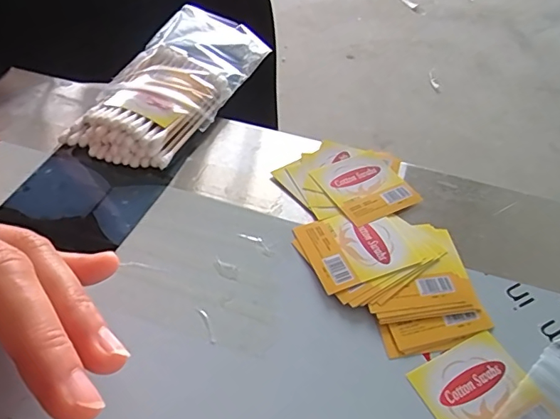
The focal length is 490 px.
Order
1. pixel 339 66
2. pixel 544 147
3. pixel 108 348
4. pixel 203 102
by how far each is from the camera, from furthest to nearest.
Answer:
pixel 339 66 → pixel 544 147 → pixel 203 102 → pixel 108 348

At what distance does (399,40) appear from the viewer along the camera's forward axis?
1.161 meters

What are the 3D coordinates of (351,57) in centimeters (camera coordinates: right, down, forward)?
(17.2, -36.3, 116.1)

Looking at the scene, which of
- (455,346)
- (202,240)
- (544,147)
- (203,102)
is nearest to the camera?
(455,346)

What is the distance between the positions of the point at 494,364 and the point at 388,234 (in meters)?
0.068

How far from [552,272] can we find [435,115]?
2.952 ft

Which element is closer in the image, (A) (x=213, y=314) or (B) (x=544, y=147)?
(A) (x=213, y=314)

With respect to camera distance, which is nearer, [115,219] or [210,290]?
[210,290]

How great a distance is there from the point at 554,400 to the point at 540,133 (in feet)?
3.310

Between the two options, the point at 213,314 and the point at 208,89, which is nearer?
the point at 213,314

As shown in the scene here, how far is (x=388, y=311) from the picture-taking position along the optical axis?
0.189 meters

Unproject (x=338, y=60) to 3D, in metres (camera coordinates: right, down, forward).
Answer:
(0.144, -0.368, 1.200)

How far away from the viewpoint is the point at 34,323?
0.141 metres

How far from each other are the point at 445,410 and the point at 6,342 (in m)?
0.138

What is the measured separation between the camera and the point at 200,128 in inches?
10.28

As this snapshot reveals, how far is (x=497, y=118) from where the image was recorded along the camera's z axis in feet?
3.408

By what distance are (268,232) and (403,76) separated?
0.978 meters

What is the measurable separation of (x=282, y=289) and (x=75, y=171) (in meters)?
0.120

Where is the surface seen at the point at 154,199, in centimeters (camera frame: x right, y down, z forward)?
(-5.8, -0.4, 23.1)

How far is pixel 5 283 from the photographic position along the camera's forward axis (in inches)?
5.66

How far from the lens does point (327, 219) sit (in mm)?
223

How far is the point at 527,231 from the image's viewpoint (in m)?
0.233

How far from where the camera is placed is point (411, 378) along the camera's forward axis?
172mm
